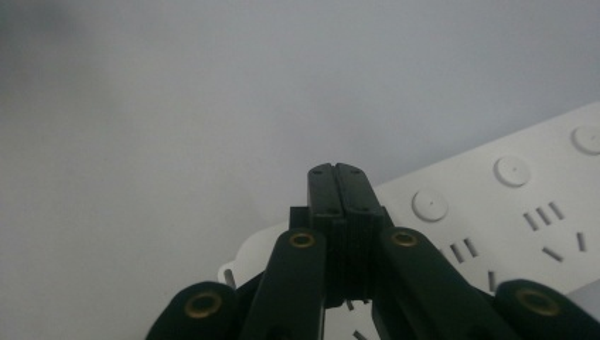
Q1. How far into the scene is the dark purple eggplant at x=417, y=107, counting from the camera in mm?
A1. not found

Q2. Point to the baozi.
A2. no baozi in this image

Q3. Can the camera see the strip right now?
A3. yes

